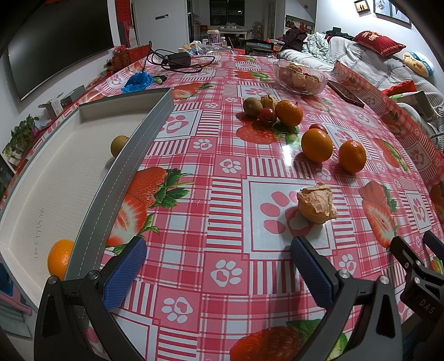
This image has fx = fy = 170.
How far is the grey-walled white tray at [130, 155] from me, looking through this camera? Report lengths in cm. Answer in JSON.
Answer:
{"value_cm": 13.7}
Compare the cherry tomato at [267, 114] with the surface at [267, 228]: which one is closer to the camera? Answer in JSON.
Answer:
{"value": "surface at [267, 228]"}
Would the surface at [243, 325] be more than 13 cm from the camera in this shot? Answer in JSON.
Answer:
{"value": false}
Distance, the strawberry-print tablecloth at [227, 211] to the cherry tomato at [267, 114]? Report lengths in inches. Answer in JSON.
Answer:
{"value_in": 5.2}
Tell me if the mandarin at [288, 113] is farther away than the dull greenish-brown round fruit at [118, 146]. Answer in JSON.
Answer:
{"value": true}
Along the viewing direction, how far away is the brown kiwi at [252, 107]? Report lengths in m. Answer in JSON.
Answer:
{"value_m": 0.196}
